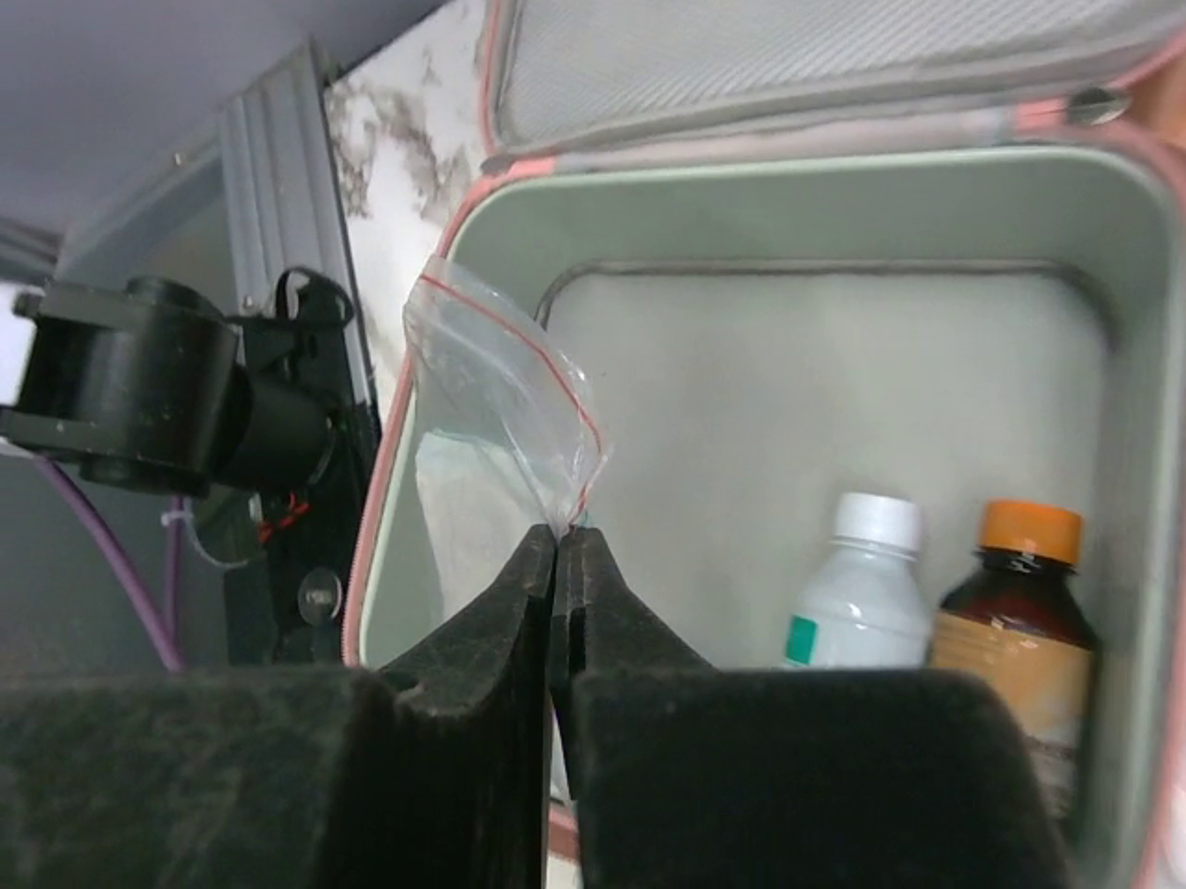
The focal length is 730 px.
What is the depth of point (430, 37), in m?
0.45
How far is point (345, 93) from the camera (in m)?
0.47
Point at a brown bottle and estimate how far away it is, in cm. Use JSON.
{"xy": [1010, 628], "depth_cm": 21.1}
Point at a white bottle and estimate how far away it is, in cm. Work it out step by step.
Location: (862, 612)
Opposite edges: (815, 577), (922, 598)
Size in the image = √((922 − 815)² + (598 − 577)²) = 109 px
Real size ≈ 3.4 cm
Distance from the camera = focal length × real size / size in the image = 730 × 3.4 / 109 = 22.8 cm
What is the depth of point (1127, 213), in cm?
20.6
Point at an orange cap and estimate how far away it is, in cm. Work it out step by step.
Location: (1020, 526)
Opposite edges: (1027, 552), (1037, 504)
Size in the image = √((1037 − 1027)² + (552 − 504)²) = 49 px
Real size ≈ 1.5 cm
Distance from the camera = focal length × real size / size in the image = 730 × 1.5 / 49 = 22.3 cm
